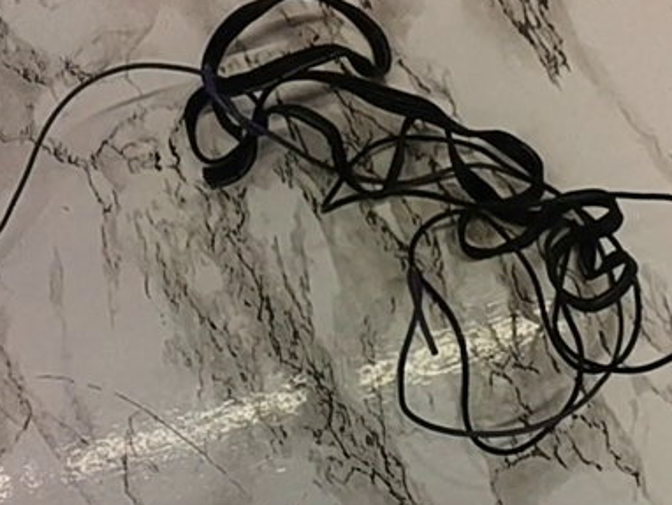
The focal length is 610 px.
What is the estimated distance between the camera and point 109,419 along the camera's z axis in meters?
0.187

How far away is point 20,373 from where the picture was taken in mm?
190

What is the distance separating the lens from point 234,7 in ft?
0.722

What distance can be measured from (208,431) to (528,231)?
0.411 ft

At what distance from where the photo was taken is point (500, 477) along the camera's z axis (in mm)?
184

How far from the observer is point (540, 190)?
0.201 m

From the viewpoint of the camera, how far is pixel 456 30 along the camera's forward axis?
0.219 meters

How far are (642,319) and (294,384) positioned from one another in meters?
0.124

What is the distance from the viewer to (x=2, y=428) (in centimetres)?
18.6

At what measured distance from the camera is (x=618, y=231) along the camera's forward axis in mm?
202

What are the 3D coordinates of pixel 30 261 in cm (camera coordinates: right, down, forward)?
(-10.9, 0.2, 19.8)

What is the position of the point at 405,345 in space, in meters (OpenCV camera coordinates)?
(0.022, 0.030, 0.193)

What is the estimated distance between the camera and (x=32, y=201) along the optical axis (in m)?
0.203

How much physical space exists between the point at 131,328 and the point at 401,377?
0.091 metres

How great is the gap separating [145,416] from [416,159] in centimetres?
12.5

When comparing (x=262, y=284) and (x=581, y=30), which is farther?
(x=581, y=30)

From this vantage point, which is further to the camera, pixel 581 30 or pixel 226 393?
pixel 581 30

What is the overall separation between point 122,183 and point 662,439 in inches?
8.31

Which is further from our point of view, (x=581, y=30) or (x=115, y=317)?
(x=581, y=30)

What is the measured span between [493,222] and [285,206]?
70 millimetres

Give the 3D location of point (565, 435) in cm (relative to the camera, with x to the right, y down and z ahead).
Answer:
(7.7, 6.1, 18.7)
